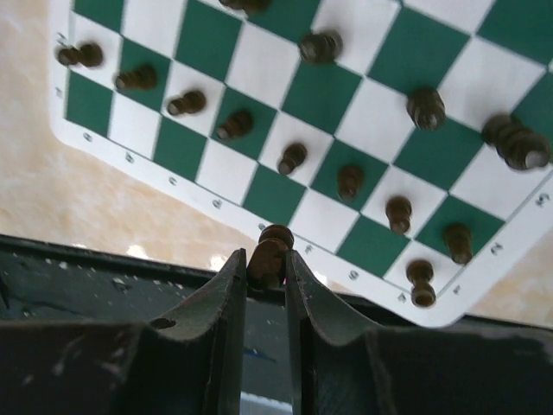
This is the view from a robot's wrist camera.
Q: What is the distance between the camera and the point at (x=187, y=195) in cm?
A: Approx. 25.2 centimeters.
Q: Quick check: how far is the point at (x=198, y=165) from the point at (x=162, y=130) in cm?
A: Approx. 3.4 centimeters.
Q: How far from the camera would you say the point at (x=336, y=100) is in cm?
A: Approx. 19.3 centimeters.
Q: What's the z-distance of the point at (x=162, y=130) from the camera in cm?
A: Approx. 23.4 centimeters.
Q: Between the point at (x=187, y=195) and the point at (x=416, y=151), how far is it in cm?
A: Approx. 16.0 centimeters.
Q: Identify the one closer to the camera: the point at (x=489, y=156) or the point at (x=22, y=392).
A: The point at (x=22, y=392).
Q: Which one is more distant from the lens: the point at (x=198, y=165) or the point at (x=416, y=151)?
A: The point at (x=198, y=165).
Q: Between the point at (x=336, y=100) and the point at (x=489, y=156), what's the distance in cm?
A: Approx. 8.9 centimeters.
